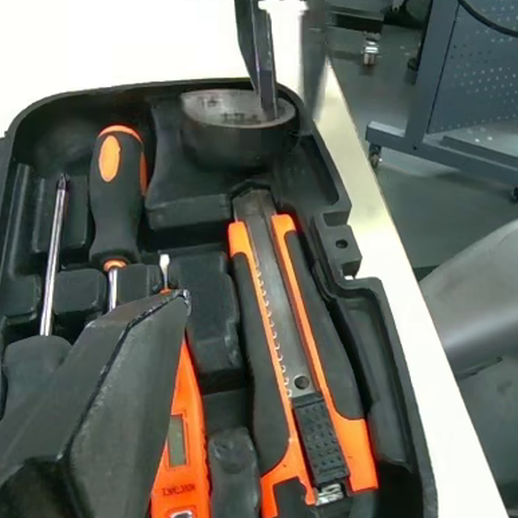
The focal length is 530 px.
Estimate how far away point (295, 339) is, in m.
0.195
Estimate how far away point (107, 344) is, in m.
0.074
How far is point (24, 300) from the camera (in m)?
0.193
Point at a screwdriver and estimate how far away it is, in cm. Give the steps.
Position in the image: (118, 165)
Edge pixels: (94, 218), (139, 218)
Size in pixels = 139 - 94 = 45 px
Physical size ≈ 1.8 cm
Distance = focal length × physical size / size in pixels = 530 × 1.8 / 45 = 21.2 cm
